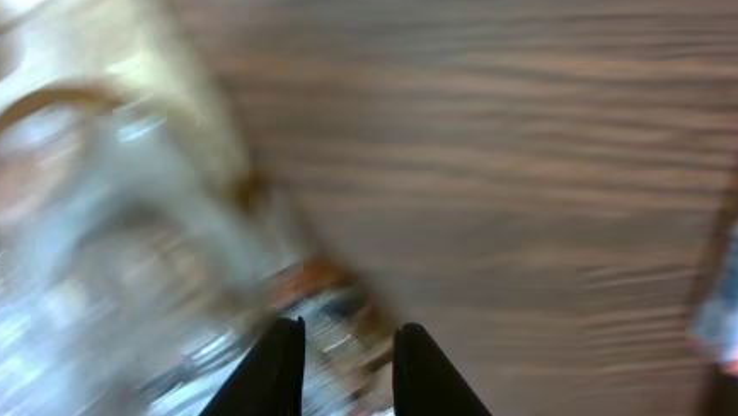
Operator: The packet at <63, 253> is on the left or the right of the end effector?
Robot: Should be left.
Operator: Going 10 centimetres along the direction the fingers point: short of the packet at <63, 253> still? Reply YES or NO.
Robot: NO
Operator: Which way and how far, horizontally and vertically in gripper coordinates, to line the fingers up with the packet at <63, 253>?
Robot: Move the gripper 9.5 centimetres left and 3.5 centimetres down.
